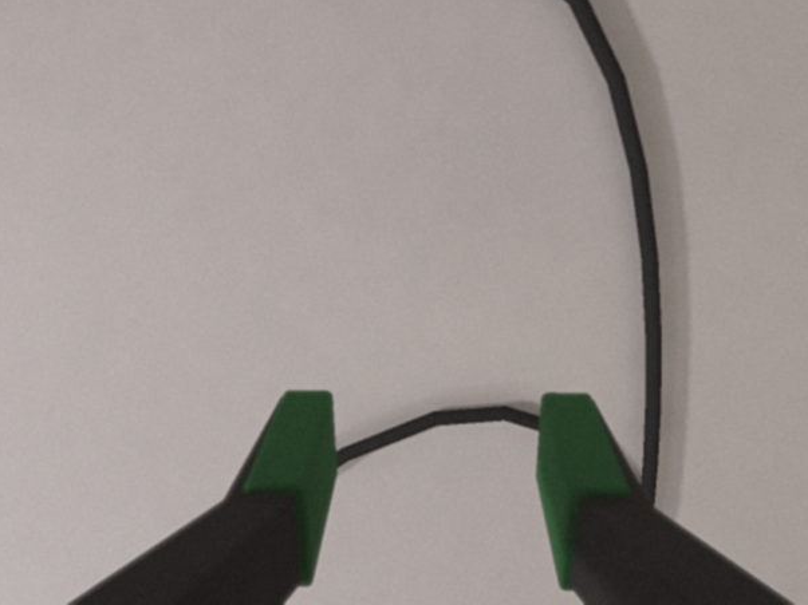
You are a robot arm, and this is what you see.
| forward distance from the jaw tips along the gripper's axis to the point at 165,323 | 5.5 cm |
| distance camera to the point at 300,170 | 16.1 cm |
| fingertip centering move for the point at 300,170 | left: 3.3 cm, up: 3.7 cm |
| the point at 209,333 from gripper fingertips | 8.2 cm |
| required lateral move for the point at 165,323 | left |
